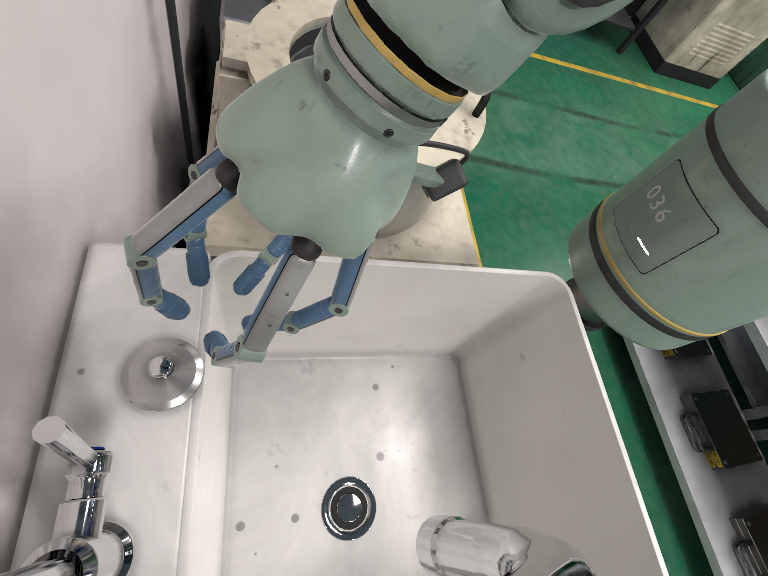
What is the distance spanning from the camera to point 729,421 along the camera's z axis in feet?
4.94

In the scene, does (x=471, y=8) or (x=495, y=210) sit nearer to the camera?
(x=471, y=8)

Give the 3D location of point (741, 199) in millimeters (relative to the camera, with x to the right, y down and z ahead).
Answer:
(428, -106, 485)

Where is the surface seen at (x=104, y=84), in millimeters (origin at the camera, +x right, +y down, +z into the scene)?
(-301, -219, 437)

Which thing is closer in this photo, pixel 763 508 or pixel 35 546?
pixel 35 546

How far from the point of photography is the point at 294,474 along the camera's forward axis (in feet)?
2.12

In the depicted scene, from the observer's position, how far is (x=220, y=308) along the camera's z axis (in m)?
0.50

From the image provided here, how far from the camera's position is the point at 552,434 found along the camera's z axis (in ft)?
1.95

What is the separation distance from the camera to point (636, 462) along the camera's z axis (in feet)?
4.98

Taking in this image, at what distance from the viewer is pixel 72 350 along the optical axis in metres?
0.36

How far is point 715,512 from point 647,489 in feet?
0.63

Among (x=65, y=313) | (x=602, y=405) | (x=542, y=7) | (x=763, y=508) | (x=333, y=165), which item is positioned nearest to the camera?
(x=542, y=7)

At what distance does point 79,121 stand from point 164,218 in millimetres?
285

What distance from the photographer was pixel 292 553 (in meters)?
0.60

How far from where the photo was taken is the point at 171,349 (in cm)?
37.7

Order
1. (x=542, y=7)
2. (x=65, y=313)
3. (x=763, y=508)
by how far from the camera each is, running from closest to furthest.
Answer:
1. (x=542, y=7)
2. (x=65, y=313)
3. (x=763, y=508)

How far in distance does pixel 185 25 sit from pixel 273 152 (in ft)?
3.33

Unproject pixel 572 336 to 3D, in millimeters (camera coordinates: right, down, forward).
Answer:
(266, 69, 572)

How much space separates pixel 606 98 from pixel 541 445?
9.570 ft

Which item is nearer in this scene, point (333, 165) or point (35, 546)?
point (333, 165)

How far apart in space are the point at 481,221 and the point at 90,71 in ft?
5.29

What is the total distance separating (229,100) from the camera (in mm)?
587

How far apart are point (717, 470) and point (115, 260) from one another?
1.91 m
